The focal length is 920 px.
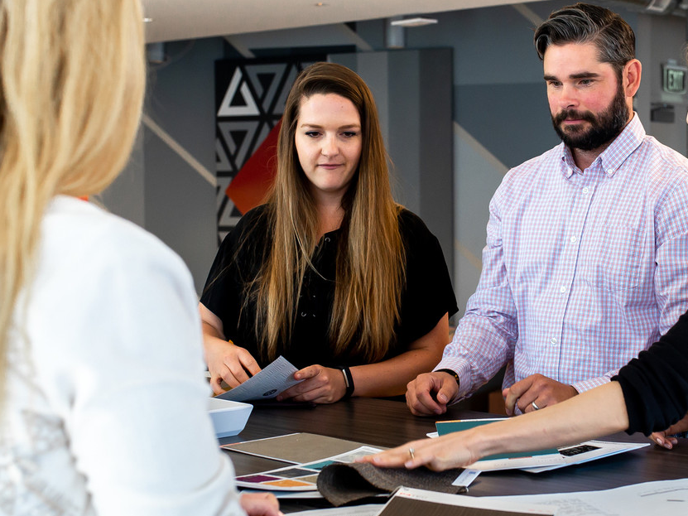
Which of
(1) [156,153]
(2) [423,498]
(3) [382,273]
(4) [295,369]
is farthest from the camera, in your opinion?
(1) [156,153]

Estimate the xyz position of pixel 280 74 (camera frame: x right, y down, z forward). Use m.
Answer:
(-0.59, -1.71, 8.58)

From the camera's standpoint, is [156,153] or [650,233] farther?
[156,153]

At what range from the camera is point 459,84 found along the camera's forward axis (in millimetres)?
8127

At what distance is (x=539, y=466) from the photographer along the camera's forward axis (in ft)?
4.95

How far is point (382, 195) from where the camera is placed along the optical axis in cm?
263

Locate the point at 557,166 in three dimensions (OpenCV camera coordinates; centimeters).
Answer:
(63, -27, 268)

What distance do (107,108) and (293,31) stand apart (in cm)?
816

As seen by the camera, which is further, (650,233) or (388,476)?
(650,233)

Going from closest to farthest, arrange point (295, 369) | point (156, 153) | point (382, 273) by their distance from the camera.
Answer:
point (295, 369), point (382, 273), point (156, 153)

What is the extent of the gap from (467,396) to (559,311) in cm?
36

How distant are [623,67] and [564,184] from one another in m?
0.38

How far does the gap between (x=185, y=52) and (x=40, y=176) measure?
8.74 meters

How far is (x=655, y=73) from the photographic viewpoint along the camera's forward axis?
756 cm

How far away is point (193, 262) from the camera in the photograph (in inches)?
359

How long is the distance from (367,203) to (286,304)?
37 cm

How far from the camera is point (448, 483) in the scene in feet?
4.70

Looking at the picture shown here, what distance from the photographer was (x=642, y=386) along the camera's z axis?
1.51m

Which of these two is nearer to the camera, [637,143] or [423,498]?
[423,498]

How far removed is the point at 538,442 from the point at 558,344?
1.01 metres

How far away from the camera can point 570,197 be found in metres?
2.58

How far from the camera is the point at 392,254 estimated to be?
2585 mm

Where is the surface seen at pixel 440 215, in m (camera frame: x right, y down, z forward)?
(0.86, -0.37, 8.08)
